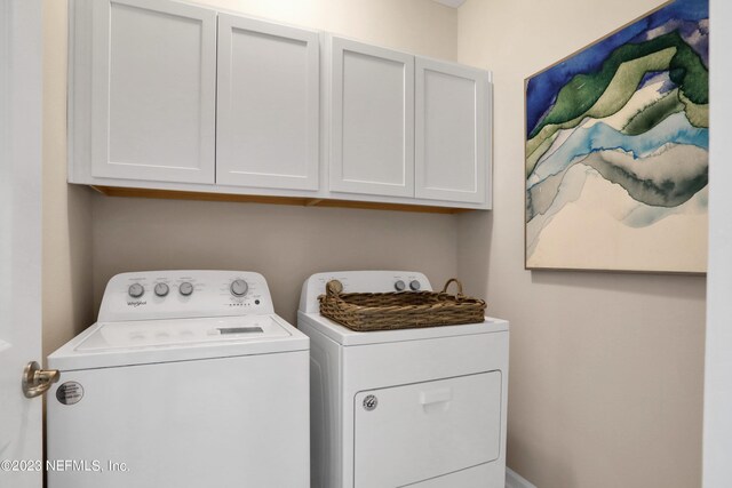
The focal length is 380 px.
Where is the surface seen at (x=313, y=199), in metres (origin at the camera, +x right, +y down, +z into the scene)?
(-0.24, -0.20, 1.75)

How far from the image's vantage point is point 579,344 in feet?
5.22

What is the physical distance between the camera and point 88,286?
1.58 m

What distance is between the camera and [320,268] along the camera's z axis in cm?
203

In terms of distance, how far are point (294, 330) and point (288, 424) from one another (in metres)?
0.30

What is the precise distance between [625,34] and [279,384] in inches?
68.1

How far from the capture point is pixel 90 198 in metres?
1.63

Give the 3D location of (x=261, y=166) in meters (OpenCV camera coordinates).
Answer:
(-0.44, -0.32, 1.59)

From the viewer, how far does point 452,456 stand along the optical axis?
147 cm

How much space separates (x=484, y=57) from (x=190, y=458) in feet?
7.43

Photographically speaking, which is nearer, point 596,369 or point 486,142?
point 596,369

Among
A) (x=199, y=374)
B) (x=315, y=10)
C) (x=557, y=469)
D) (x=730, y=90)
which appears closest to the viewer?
(x=730, y=90)

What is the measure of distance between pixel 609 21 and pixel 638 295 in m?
1.05

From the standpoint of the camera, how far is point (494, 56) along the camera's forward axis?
205 cm

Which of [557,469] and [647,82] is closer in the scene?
[647,82]

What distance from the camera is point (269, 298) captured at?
1.71m

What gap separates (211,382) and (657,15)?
1874mm

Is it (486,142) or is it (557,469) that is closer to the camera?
(557,469)

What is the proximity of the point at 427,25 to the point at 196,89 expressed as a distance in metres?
1.46

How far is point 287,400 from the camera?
1192 mm

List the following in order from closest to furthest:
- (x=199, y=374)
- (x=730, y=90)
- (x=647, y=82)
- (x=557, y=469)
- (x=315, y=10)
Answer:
(x=730, y=90), (x=199, y=374), (x=647, y=82), (x=557, y=469), (x=315, y=10)

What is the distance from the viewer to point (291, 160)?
164 cm

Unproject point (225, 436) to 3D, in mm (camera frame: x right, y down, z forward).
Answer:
(-410, 562, 1121)
